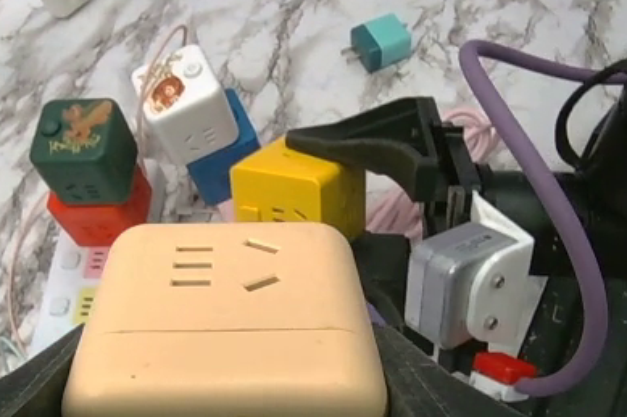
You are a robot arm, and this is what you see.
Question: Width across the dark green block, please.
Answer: It's about 7.3 cm across.

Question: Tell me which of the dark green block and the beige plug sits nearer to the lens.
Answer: The beige plug is nearer the lens.

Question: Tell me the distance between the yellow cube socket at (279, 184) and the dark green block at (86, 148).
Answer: I'd say 15.4 cm.

